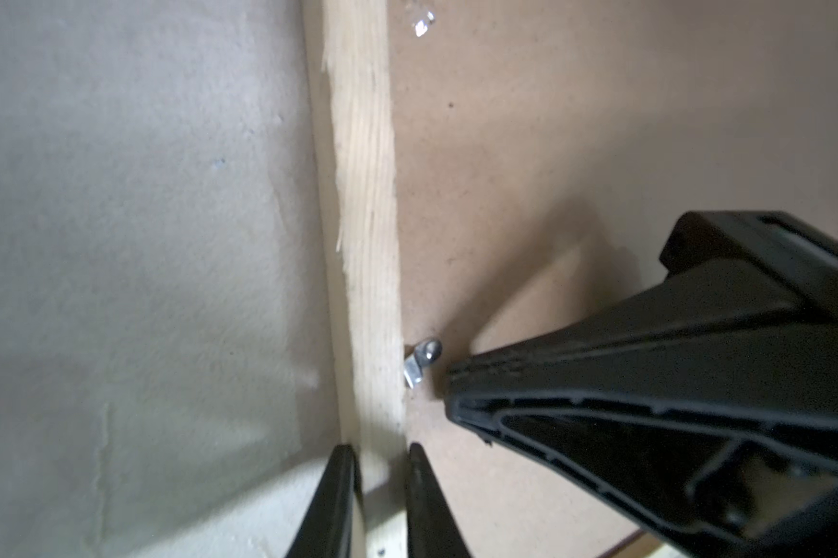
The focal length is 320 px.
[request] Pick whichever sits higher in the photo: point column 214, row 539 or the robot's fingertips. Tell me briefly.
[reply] In the photo, the robot's fingertips appear higher than point column 214, row 539.
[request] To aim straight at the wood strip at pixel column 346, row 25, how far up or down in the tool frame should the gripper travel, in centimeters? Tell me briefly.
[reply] Approximately 10.2cm up.
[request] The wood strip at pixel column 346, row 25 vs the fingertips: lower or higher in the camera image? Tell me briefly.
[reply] The wood strip at pixel column 346, row 25 is higher in the camera image.
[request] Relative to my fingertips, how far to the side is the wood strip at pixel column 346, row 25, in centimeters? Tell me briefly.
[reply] Probably 0.5cm to the left.
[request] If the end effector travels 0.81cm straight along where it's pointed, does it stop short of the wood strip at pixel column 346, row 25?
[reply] Yes.
